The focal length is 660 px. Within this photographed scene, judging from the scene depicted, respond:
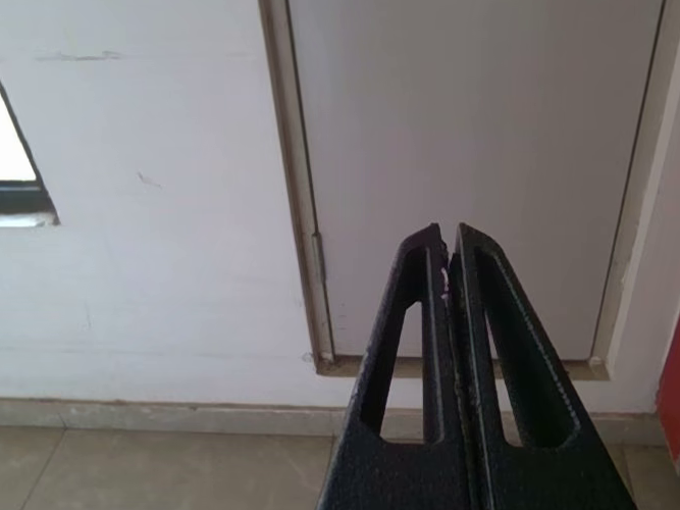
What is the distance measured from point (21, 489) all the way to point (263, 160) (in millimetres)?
941

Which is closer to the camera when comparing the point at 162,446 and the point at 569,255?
the point at 569,255

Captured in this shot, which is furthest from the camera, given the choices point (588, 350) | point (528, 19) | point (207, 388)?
point (207, 388)

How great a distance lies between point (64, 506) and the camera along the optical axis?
1.399 metres

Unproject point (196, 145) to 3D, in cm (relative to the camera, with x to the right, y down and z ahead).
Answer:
(-22.4, -17.4, 107.5)

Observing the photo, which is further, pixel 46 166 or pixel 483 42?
pixel 46 166

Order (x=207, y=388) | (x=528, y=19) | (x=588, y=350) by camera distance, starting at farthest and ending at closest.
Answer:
(x=207, y=388) > (x=588, y=350) > (x=528, y=19)

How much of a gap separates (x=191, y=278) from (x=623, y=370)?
839 millimetres

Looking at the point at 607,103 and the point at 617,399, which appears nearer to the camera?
the point at 607,103

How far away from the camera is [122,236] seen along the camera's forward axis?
3.979ft

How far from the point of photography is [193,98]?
102.5cm

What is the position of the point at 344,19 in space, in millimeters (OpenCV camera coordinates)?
(9, -333, 945)

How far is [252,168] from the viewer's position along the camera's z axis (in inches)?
42.72

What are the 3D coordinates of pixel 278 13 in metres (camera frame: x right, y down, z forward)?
(-0.083, -0.343, 0.955)

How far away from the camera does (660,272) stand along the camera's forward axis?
1.071 m

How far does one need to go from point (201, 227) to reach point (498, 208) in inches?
20.17

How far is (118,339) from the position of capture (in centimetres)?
138.6

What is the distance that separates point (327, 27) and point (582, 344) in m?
0.756

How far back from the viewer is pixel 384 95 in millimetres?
1005

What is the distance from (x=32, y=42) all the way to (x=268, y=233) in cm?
45.3

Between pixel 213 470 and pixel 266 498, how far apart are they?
0.140 metres

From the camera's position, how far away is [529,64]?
938 mm

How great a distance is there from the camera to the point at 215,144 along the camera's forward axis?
3.499 feet
